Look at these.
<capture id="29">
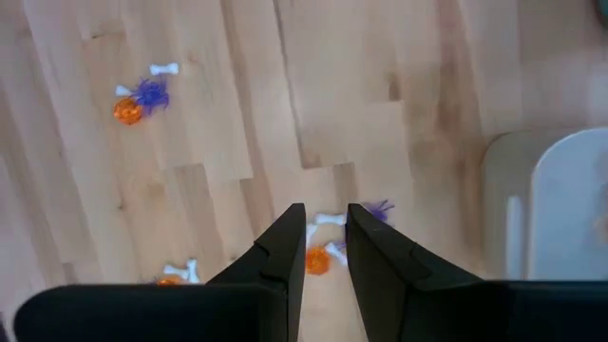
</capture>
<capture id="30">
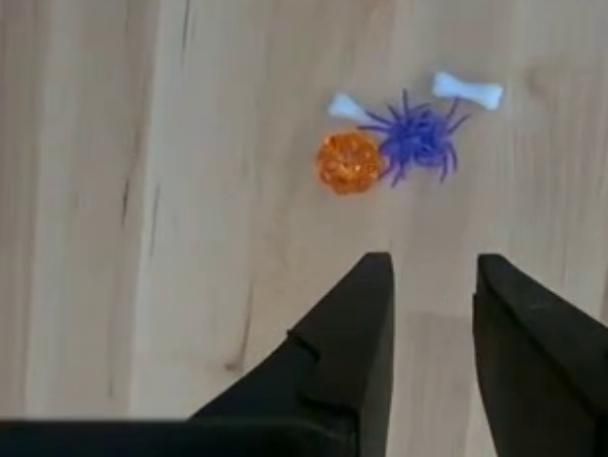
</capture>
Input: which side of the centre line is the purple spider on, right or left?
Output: Right
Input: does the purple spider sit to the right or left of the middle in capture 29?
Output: Left
